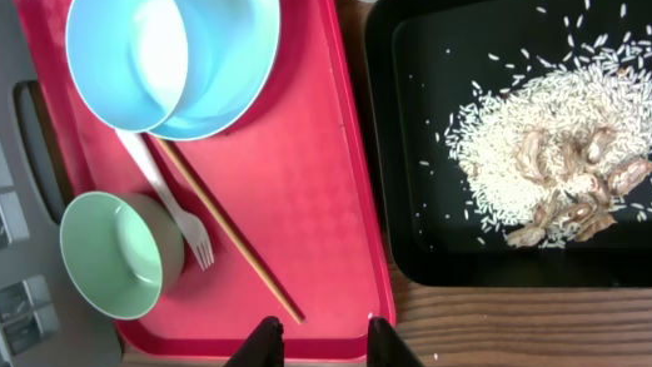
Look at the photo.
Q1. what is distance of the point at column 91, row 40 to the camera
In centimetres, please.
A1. Looking through the camera, the point at column 91, row 40 is about 32.9cm away.

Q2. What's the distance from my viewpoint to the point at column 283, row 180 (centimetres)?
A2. In this image, the depth of the point at column 283, row 180 is roughly 33.1cm.

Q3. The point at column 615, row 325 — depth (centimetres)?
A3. Looking through the camera, the point at column 615, row 325 is about 26.9cm away.

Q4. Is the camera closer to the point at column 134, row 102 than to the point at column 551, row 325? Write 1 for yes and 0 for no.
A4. 0

